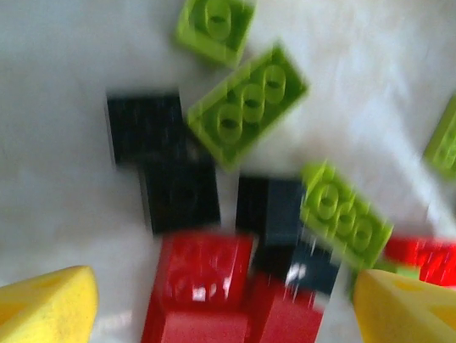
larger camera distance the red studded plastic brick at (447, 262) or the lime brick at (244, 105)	red studded plastic brick
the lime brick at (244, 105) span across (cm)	3.1
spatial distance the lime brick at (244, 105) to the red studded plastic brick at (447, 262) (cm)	17.1
